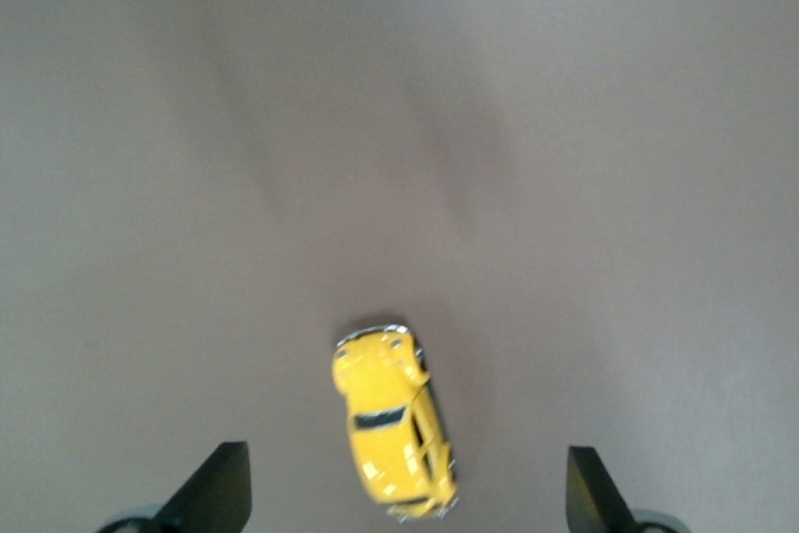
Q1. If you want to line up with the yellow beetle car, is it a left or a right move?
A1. left

